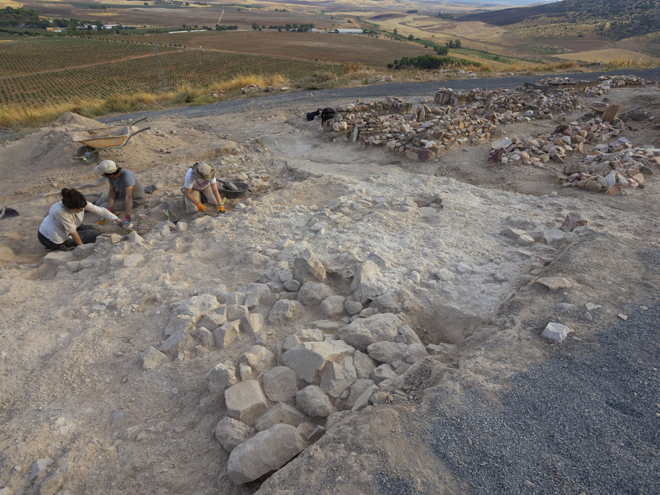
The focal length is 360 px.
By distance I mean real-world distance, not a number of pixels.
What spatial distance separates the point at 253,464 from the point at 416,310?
1.90 m

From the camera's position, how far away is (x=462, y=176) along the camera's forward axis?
6823mm

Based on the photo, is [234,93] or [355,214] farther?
[234,93]

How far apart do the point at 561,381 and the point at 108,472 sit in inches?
114

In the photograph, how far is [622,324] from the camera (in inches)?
104

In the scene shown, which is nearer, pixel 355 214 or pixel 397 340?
pixel 397 340

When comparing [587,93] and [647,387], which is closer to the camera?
[647,387]

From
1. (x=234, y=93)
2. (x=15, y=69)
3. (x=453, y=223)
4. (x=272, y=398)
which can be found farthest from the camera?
(x=15, y=69)

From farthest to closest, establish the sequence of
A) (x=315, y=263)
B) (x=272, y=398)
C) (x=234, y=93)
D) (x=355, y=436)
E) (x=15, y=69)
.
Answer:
(x=15, y=69)
(x=234, y=93)
(x=315, y=263)
(x=272, y=398)
(x=355, y=436)

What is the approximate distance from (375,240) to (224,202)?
9.72 ft

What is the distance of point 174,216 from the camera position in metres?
6.01

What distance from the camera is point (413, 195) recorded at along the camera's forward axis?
225 inches

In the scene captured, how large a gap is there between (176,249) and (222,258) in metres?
0.69

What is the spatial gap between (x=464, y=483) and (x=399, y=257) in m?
2.52

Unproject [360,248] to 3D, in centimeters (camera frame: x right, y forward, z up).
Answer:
(36, 425, -2)

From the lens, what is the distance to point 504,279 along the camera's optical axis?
3666 millimetres

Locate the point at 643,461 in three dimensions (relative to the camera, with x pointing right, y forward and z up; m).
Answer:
(1.61, 1.80, -1.10)

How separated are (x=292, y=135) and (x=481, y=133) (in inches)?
192

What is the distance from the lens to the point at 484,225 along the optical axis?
15.5 ft

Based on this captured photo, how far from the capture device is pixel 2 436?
8.19 ft

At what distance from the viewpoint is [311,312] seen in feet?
11.6

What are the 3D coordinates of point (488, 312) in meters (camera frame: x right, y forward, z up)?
(1.45, 3.26, -0.60)

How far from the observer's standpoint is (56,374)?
2.96 m
